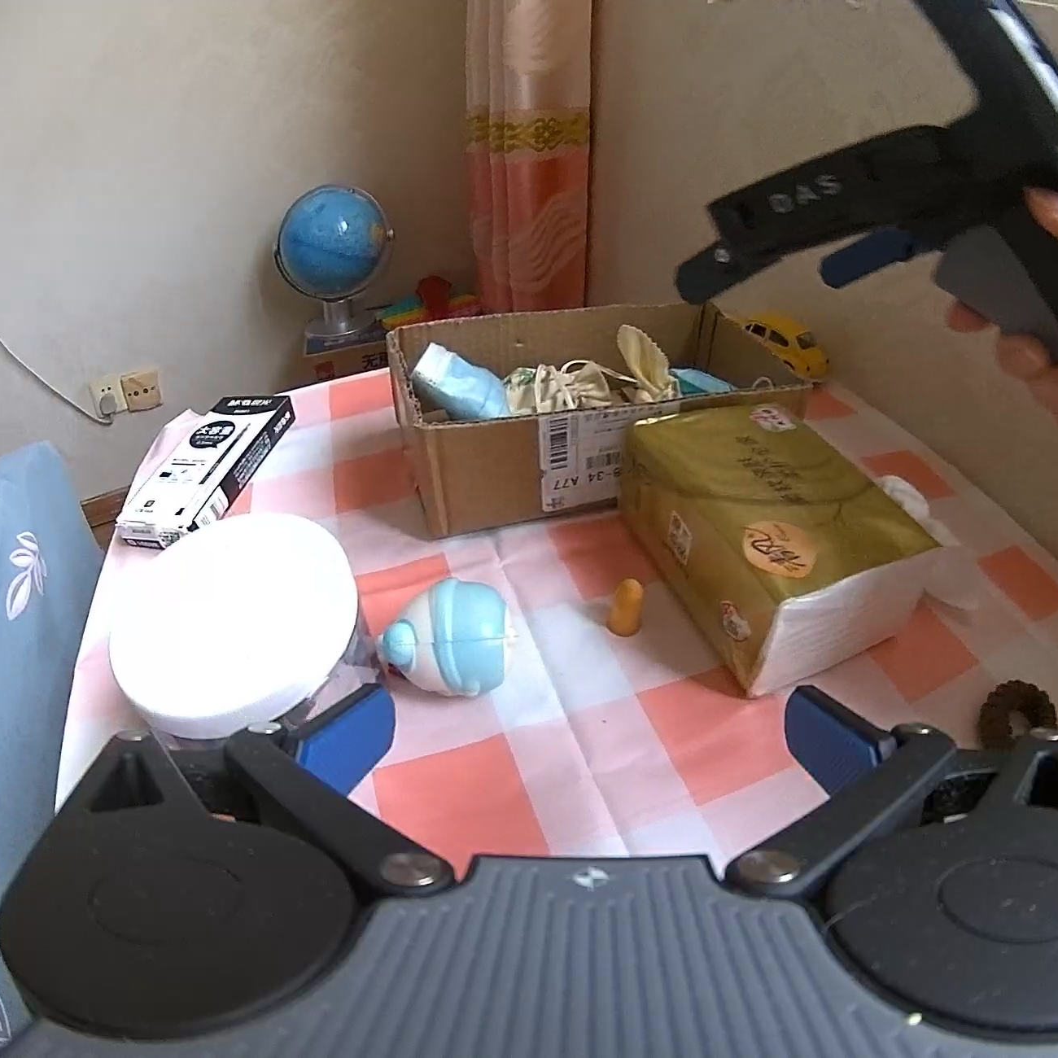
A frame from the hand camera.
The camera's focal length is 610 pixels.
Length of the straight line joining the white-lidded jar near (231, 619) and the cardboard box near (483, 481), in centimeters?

14.6

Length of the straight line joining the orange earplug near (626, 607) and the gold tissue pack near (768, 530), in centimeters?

7.0

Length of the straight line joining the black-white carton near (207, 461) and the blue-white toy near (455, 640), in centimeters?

25.1

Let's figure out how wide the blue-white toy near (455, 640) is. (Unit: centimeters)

4.7

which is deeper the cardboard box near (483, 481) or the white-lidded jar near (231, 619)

cardboard box

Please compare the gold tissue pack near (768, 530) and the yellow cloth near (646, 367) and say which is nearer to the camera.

gold tissue pack

